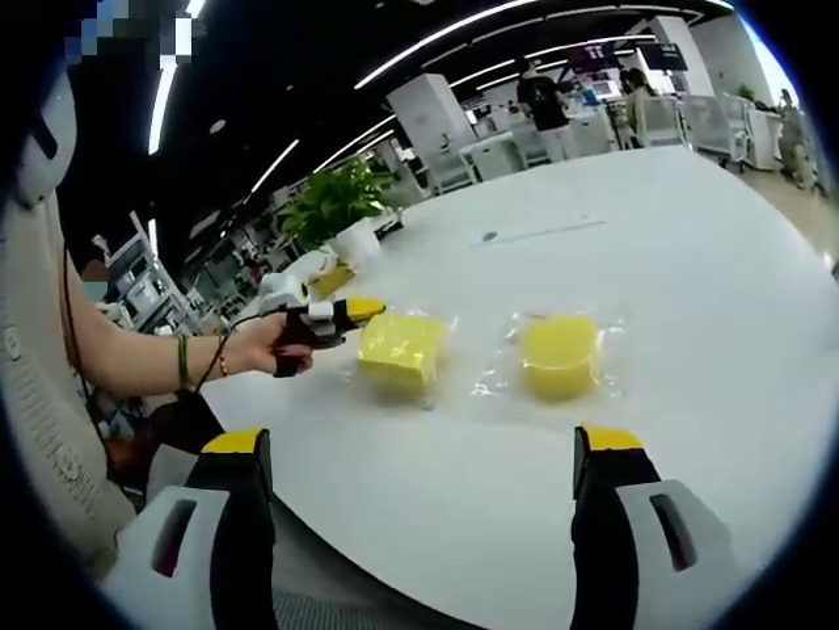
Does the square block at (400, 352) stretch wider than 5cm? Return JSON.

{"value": true}

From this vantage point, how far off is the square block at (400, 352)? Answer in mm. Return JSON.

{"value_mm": 304}

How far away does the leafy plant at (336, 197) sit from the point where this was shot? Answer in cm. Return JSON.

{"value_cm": 73.7}

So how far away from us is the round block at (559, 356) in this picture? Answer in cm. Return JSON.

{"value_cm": 21.9}

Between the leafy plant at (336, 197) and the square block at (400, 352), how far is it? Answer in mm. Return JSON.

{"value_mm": 617}

